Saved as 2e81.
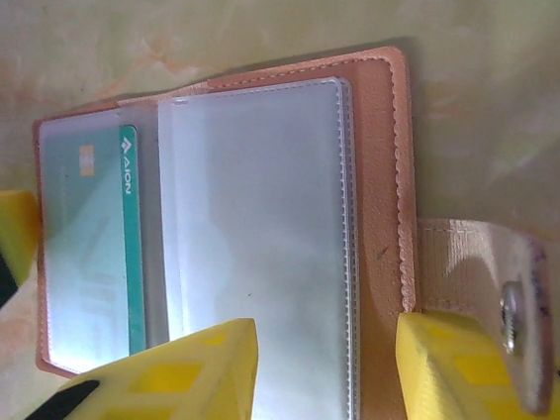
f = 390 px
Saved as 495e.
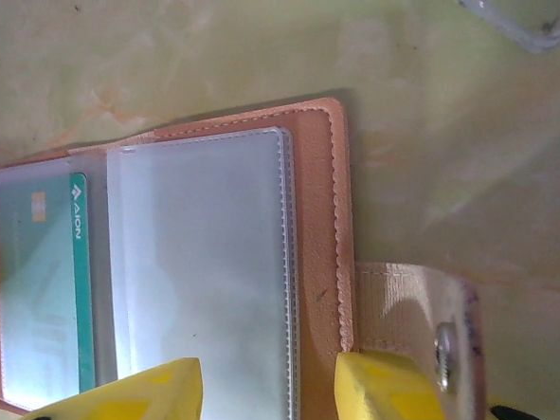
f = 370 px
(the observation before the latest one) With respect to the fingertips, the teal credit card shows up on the left side of the frame.
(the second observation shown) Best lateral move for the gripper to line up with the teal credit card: left.
